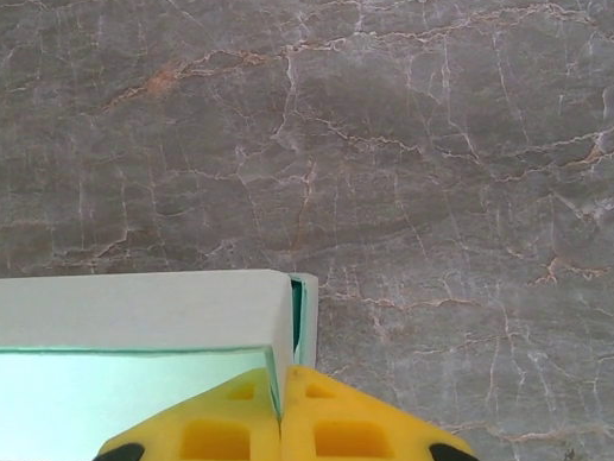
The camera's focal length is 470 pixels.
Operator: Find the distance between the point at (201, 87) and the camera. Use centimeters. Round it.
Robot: 21 cm
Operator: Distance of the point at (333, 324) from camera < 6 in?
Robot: No
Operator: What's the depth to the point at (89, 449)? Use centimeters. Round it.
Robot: 11 cm
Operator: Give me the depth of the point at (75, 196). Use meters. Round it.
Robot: 0.21 m
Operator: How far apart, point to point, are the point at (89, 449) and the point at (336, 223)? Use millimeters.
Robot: 129 mm
